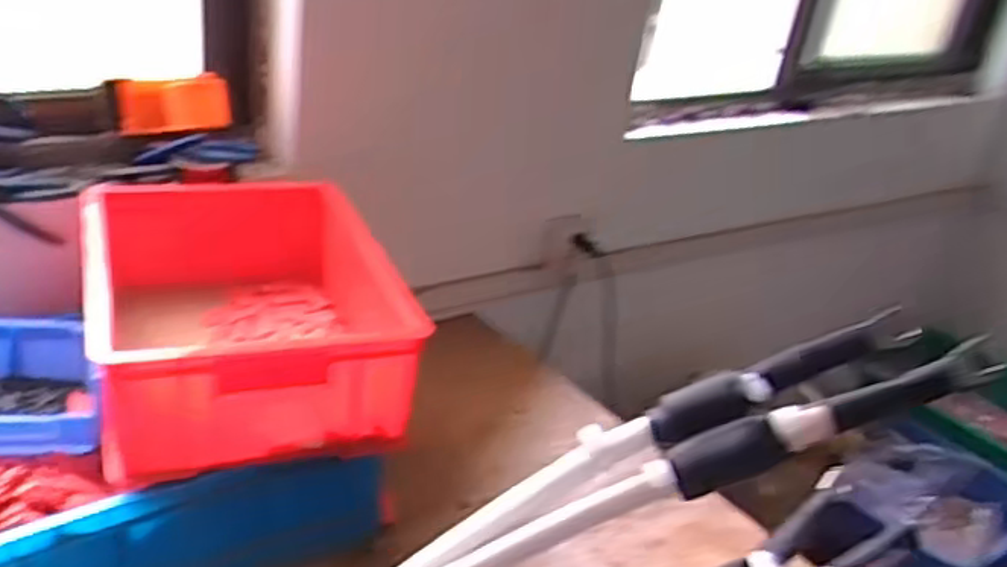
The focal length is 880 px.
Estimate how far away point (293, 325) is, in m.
0.90
